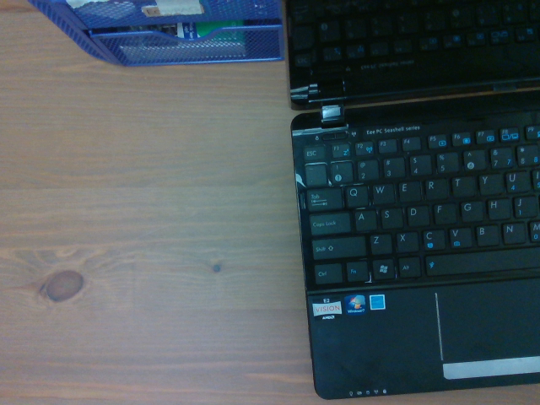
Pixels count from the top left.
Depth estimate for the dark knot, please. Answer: approx. 36 cm
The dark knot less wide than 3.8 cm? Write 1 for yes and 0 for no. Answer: 1
